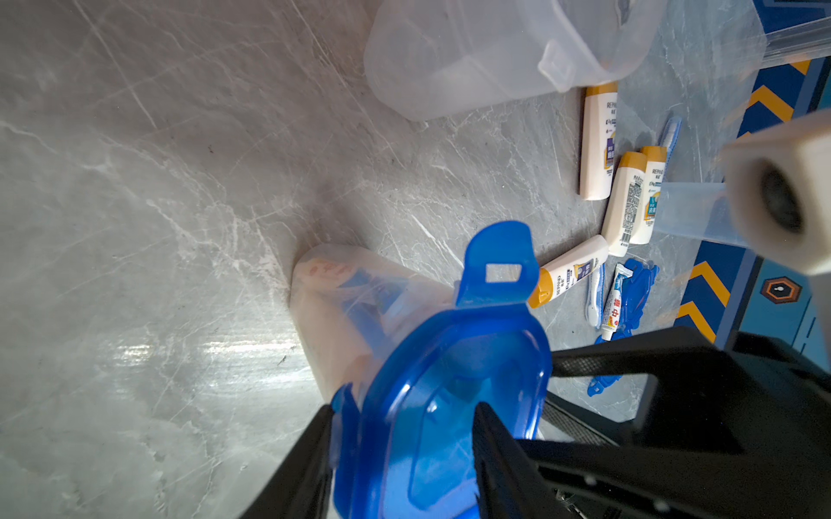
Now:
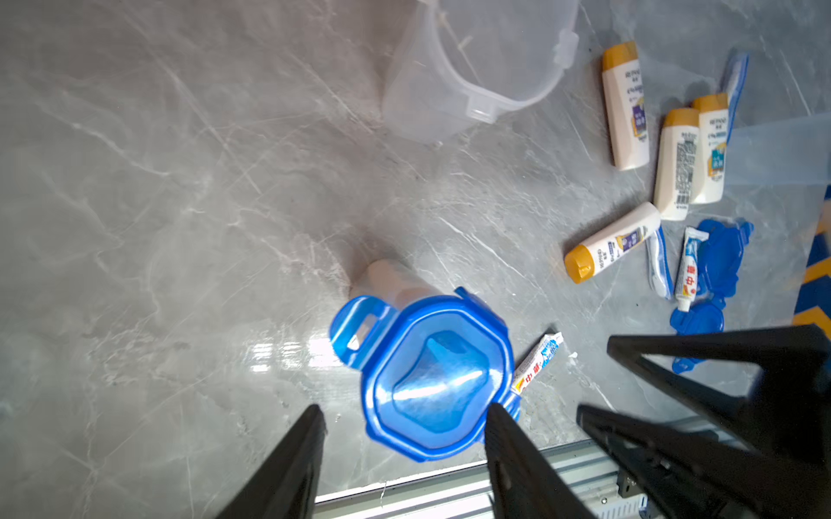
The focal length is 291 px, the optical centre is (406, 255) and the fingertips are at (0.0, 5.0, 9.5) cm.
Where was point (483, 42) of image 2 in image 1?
out of view
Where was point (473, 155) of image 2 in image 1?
[458, 149]
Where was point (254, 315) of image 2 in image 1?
[118, 320]
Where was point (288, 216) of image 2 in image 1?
[200, 174]
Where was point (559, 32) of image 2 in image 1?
out of view
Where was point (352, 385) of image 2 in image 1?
[271, 422]
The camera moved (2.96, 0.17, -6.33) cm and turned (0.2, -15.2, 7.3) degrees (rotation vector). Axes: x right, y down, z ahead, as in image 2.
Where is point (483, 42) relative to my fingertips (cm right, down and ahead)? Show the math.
Match in image 1: out of view, so can't triangulate
Estimated depth ≈ 18.7 cm
Right of the camera ≈ 4.9 cm
Down from the camera ≈ -12.8 cm
From the fingertips = (right, down, depth) − fingertips = (4.9, -12.8, 18.7) − (0.0, 5.0, 9.5) = (4.9, -17.8, 9.2) cm
Between the fingers? no
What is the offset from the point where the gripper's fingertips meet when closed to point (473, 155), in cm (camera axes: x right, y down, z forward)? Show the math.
Match in image 1: (458, 149)
Lens distortion: small
Corrected for the turn = (458, 149) rotated by (-0.2, 15.2, -7.3) degrees = (528, 130)
Parallax in x = 528 − 473 = 55 px
Pixels from centre = 528 − 406 = 122 px
Depth = (focal length × move right − pixels from centre × move ahead) ÷ parallax = (291 × 2.96 − 122 × (-6.33)) ÷ 55 = (861.36 − (-772.26)) ÷ 55 = 1633.62 ÷ 55 = 29.7 cm
Right of the camera ≈ 6.8 cm
Down from the camera ≈ -9.5 cm
From the fingertips = (right, down, depth) − fingertips = (6.8, -9.5, 29.7) − (0.0, 5.0, 9.5) = (6.8, -14.5, 20.2) cm
Between the fingers? no
